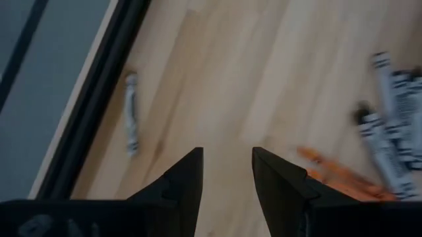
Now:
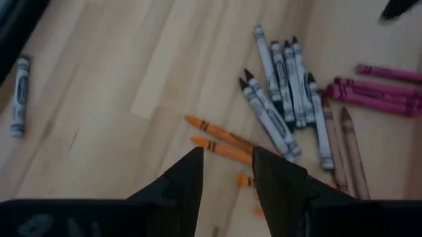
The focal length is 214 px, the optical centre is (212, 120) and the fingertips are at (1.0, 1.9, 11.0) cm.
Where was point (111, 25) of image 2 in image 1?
[216, 38]
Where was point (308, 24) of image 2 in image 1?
out of view
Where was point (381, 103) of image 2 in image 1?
out of view
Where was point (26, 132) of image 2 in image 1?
[140, 151]
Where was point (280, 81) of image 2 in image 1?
[402, 118]
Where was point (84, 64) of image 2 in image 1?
[190, 81]
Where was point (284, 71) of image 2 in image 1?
[407, 106]
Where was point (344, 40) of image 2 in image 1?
out of view
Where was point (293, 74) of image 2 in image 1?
[418, 112]
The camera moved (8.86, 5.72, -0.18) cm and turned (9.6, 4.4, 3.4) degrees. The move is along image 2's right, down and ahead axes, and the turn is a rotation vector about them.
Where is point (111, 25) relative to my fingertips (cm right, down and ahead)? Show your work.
In image 1: (216, 38)
Lens distortion: small
Corrected for the turn = (216, 38) rotated by (-9.6, -4.4, -3.4) degrees = (196, 77)
Disparity in x = 196 - 111 = 85 px
Pixels from centre = 196 - 212 = -16 px
Depth = (focal length * move right - pixels from centre * move ahead) / disparity = (214 * 8.86 - (-16) * (-0.18)) / 85 = (1896.04 - 2.88) / 85 = 1893.16 / 85 = 22.3 cm
Right of the camera ~ -10.6 cm
Down from the camera ~ -10.1 cm
Offset = (right, down, depth) - fingertips = (-10.6, -10.1, 22.3) - (1.0, 1.9, 11.0) = (-11.6, -12.0, 11.3) cm
Between the fingers? no
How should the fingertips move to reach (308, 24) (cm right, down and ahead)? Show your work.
In image 1: out of view, so can't triangulate
Depth by eye ~ 21.9 cm
Right of the camera ~ 10.0 cm
Down from the camera ~ -10.0 cm
Offset = (right, down, depth) - fingertips = (10.0, -10.0, 21.9) - (1.0, 1.9, 11.0) = (9.0, -11.9, 10.9) cm
Between the fingers? no
